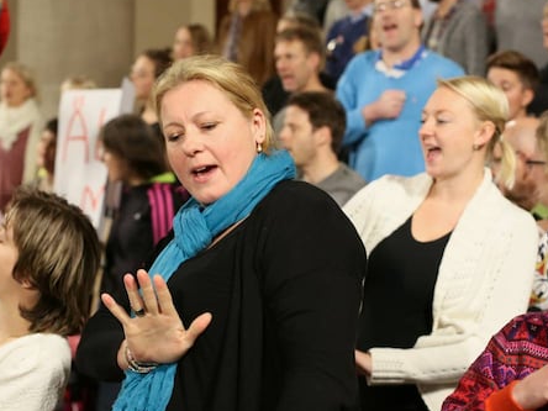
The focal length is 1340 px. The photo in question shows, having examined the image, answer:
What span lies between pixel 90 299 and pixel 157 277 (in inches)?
40.7

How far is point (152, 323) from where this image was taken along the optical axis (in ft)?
8.19

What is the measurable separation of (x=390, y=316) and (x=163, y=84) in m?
1.39

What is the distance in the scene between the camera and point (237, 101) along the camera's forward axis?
261 cm

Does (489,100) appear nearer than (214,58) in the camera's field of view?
No

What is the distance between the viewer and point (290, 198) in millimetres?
2508

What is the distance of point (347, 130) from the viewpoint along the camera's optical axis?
602cm

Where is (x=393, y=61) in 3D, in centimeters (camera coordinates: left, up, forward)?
(-54, 66, 611)

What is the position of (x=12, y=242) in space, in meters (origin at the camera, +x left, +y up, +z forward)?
(0.63, -0.09, 3.23)

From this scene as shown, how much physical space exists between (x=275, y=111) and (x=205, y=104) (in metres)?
4.52

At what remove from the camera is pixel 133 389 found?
258 centimetres

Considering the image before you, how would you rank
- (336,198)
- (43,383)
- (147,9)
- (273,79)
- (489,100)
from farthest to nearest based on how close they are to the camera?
(147,9), (273,79), (336,198), (489,100), (43,383)

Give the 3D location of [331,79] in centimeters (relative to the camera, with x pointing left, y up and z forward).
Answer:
(-32, 69, 737)

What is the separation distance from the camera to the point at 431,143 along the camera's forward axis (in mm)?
3907

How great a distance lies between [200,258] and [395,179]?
157 centimetres

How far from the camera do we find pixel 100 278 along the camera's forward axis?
6424 mm

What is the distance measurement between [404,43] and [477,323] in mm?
2652

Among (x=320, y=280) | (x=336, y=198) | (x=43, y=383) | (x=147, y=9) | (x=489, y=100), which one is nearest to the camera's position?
(x=320, y=280)

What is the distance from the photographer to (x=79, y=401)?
6.16 metres

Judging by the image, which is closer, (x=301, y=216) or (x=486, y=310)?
(x=301, y=216)

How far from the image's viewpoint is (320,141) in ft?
17.1

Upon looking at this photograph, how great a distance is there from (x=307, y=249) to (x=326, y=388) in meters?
0.26

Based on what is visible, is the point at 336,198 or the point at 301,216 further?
the point at 336,198
